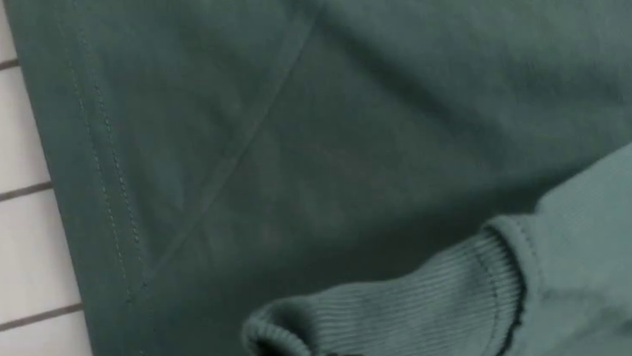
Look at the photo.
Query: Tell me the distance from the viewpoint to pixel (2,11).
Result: 24.9 centimeters
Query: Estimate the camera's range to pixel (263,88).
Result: 25.3 centimeters
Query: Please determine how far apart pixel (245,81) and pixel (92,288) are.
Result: 8.3 centimeters
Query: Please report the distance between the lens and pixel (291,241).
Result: 25.1 centimeters
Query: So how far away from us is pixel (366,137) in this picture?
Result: 25.5 centimeters
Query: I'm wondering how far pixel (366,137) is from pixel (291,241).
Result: 4.2 centimeters
